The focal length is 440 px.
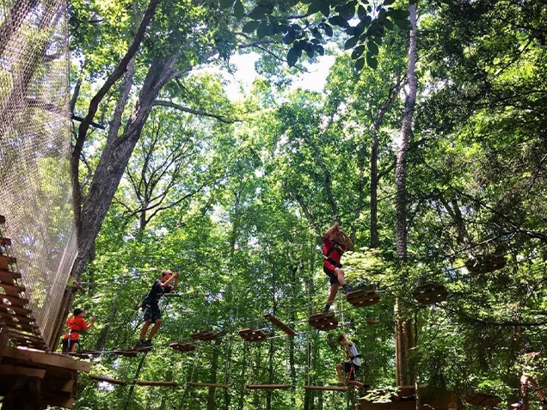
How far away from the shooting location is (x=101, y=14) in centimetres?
705

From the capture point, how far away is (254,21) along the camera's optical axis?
2.95 m

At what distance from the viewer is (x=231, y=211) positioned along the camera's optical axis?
1609cm

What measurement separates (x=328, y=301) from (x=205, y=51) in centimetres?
444

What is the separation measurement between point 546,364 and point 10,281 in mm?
3683

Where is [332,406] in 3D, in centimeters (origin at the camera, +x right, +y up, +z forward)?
(179, -613, 1343)

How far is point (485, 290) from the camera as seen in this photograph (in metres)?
3.69

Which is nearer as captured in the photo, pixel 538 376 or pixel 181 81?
pixel 538 376

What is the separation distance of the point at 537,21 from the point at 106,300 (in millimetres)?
8930

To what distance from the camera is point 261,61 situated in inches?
454

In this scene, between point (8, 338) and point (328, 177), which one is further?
point (328, 177)

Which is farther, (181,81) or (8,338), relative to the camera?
(181,81)

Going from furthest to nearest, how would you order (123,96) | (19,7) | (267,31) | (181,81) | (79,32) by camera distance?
(181,81) > (123,96) > (79,32) > (267,31) > (19,7)

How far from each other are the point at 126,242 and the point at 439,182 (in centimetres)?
930

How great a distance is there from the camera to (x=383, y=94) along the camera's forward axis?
11352 mm

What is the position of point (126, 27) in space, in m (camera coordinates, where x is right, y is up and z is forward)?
(-2.44, 2.97, 7.37)

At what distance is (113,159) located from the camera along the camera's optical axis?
696 cm

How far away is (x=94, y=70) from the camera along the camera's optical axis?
9.34m

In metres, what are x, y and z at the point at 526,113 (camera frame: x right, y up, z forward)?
(2.38, 0.86, 4.16)

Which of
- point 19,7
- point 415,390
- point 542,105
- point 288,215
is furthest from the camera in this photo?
point 288,215

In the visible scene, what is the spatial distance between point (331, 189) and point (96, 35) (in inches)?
337

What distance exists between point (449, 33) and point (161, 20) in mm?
4008

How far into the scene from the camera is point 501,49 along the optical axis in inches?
206
